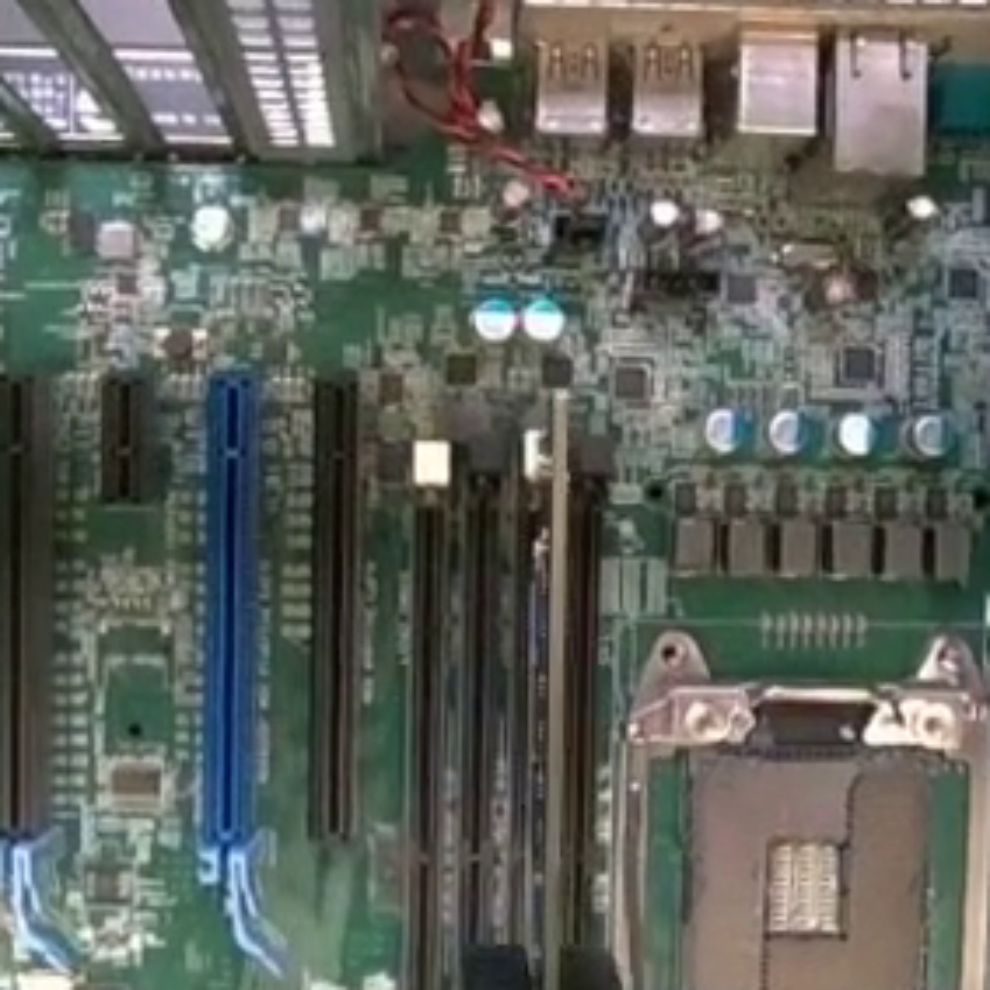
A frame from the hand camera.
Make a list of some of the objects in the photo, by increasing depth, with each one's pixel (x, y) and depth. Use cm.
blue plastic clip: [36, 935], 25.9 cm
blue plastic clip: [243, 911], 26.5 cm

